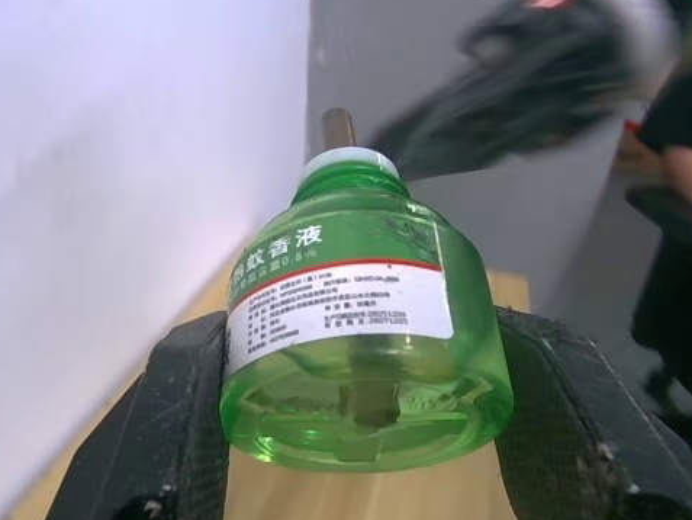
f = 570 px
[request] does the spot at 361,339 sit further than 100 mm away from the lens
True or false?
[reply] False.
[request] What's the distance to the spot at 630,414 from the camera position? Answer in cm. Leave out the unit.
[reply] 6.5
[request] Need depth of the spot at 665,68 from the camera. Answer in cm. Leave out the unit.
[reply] 18.1
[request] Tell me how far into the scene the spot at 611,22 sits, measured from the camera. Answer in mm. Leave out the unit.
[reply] 173
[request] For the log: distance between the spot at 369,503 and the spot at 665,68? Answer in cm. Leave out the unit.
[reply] 26.8
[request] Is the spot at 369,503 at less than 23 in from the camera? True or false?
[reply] True.
